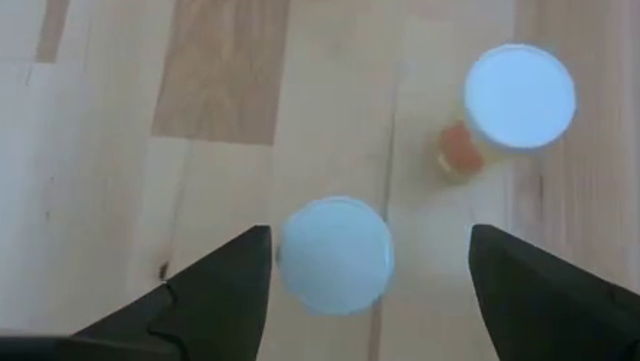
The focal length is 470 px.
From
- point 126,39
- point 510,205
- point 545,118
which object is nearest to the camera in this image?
point 545,118

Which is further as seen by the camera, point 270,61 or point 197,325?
point 270,61

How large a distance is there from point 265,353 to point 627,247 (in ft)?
0.430

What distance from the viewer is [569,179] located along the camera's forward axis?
168 millimetres

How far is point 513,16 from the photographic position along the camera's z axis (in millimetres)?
181

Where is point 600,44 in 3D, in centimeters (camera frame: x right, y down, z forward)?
(10.8, -5.2, 17.6)

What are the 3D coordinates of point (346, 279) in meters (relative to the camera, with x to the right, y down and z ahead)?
(0.006, 0.022, 0.105)

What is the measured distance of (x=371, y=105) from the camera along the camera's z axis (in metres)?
0.177

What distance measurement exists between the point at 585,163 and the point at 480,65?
8.1cm

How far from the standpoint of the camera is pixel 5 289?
0.172 meters

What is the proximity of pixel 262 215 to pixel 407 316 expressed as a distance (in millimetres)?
62

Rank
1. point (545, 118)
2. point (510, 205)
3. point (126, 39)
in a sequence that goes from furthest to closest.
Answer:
point (126, 39), point (510, 205), point (545, 118)

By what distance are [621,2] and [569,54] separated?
3.2 cm

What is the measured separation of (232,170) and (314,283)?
0.082 meters

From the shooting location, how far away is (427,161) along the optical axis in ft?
0.566

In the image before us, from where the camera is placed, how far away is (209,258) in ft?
0.283

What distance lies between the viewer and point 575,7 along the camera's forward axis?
18.0 cm

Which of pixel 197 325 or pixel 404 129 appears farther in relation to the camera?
pixel 404 129

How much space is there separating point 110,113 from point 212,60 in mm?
44

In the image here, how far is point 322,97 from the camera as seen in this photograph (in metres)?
0.179

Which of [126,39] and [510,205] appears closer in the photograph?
[510,205]

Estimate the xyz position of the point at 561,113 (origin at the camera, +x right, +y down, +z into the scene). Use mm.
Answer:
(58, -16, 112)

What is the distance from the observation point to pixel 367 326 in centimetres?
16.3
